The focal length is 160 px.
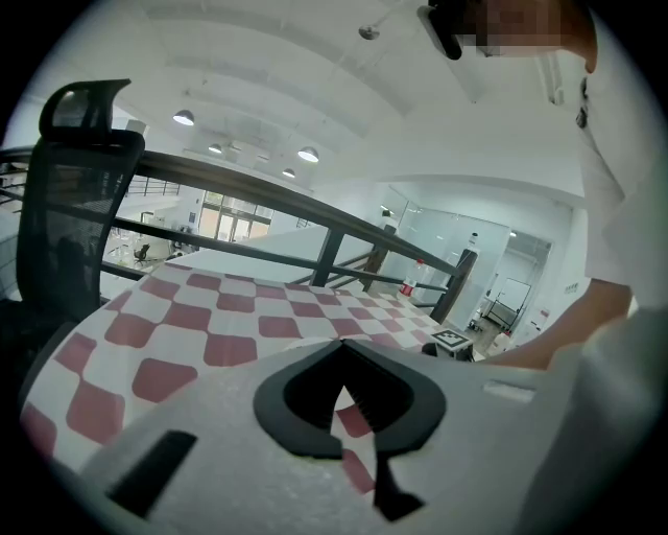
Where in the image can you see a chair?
[73,178]

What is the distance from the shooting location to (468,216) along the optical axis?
3.11 meters

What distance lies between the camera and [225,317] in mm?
278

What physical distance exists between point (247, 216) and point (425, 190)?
6505 millimetres

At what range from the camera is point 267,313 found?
0.35 metres

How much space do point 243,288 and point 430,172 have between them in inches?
114.21

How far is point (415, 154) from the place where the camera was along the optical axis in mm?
2313

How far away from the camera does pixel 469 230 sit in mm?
3078

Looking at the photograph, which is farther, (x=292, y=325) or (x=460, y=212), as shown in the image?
(x=460, y=212)

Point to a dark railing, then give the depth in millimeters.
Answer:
(340,234), 654 millimeters

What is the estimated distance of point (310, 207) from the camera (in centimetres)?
53.8

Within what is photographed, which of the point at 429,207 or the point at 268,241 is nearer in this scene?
the point at 268,241

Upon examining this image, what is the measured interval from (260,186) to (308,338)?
462 millimetres

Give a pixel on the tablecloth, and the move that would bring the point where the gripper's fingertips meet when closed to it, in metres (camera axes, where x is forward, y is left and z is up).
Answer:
(209, 313), offset (0.153, 0.269, -0.043)

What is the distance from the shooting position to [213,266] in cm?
163.6

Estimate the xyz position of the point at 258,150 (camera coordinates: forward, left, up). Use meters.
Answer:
(4.435, 2.766, 4.057)

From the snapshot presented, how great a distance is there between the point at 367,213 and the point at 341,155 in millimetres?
2557

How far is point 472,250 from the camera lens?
1477mm

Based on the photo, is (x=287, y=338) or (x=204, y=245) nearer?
(x=287, y=338)

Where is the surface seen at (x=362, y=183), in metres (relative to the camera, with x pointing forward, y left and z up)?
(3.758, -0.648, 2.156)
